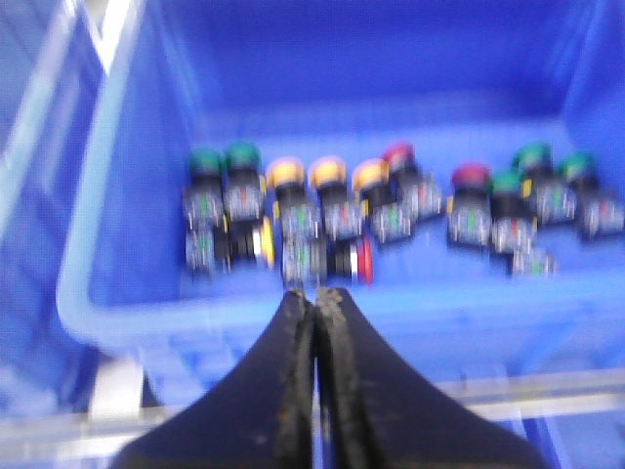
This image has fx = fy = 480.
[request] Does the surface at (416, 63) appear closer to the camera than the surface at (229, 330) in this picture? Write 1 for yes and 0 for no.
[reply] 0
[request] Does the surface at (156, 355) appear closer to the camera than the surface at (206, 31) in this picture? Write 1 for yes and 0 for no.
[reply] 1
[request] Does the surface at (330, 277) appear closer to the camera than the surface at (297, 374) in this picture? Write 1 for yes and 0 for no.
[reply] 0
[request] How far do you reckon the surface at (344, 38) is from the surface at (416, 63)? Use a full sentence.
[reply] The straight-line distance between the surface at (344, 38) and the surface at (416, 63) is 84 mm.
[request] Quick one: depth of the surface at (344, 38)? Use a full sentence.
[reply] The z-distance from the camera to the surface at (344, 38) is 469 mm.
[request] distance from the surface at (330, 277) to the surface at (229, 330)? Use a full sentence.
[reply] The distance separating the surface at (330, 277) and the surface at (229, 330) is roughly 176 mm.
